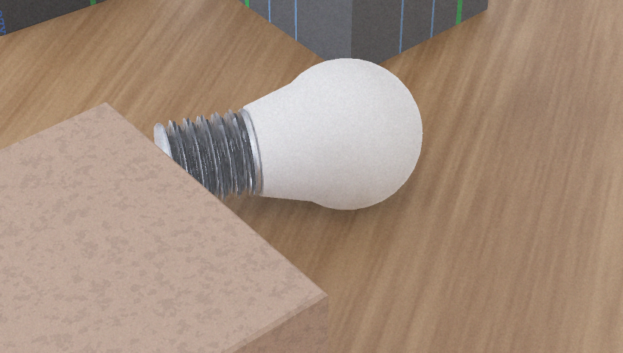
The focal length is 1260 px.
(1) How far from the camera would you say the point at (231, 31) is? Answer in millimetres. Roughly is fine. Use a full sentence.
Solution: Judging by eye, the point at (231, 31) is 441 mm from the camera.
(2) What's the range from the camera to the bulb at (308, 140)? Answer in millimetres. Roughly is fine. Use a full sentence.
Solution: In camera coordinates, the bulb at (308, 140) has a depth of 343 mm.
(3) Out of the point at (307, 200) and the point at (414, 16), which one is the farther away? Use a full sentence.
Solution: Of the two, the point at (307, 200) and the point at (414, 16), the farther is the point at (414, 16).
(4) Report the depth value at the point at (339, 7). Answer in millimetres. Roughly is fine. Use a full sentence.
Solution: The z-distance from the camera to the point at (339, 7) is 406 mm.
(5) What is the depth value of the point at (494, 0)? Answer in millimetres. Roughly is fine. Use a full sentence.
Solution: The scene depth at the point at (494, 0) is 456 mm.
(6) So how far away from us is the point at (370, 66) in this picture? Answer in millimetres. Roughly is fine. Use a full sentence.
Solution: The scene depth at the point at (370, 66) is 354 mm.
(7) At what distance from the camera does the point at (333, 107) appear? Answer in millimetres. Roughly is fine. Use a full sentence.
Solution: Relative to the camera, the point at (333, 107) sits at a depth of 342 mm.
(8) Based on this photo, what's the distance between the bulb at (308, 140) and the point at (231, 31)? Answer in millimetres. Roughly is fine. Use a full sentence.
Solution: The segment joining the bulb at (308, 140) and the point at (231, 31) has a length of 110 mm.
